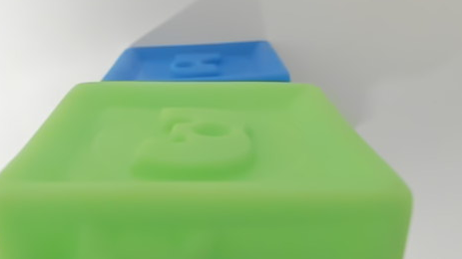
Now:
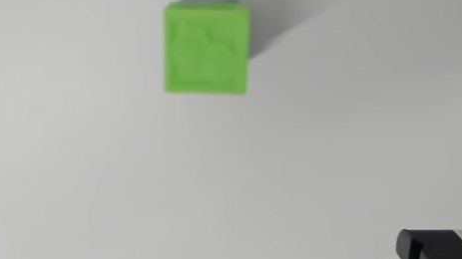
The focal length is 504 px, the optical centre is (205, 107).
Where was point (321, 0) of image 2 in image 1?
[456, 40]
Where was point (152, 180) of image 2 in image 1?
out of view
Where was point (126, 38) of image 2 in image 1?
[23, 124]
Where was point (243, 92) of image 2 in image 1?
out of view
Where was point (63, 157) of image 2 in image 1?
out of view
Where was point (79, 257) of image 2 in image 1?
out of view
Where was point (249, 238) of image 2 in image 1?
out of view
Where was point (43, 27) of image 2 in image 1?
out of view
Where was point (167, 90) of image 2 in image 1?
out of view
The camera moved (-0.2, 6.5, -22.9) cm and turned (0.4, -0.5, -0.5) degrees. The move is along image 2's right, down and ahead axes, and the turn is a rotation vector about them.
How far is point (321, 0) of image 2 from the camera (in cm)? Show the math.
Same point in image 1: (456, 40)
Lens distortion: small
With the camera's turn undone = (456, 40) rotated by (-0.4, 0.5, 0.5) degrees = (462, 46)
Disparity in x = 462 - 321 = 141 px
Pixels from centre = 462 - 205 = 257 px
Depth = (focal length * move right - pixels from centre * move ahead) / disparity = (504 * (-0.2) - 257 * (-22.9)) / 141 = (-100.8 - (-5885.3)) / 141 = 5784.5 / 141 = 41.0 cm
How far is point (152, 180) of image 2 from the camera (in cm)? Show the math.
Same point in image 1: out of view, so can't triangulate
Depth by eye ~ 46.1 cm
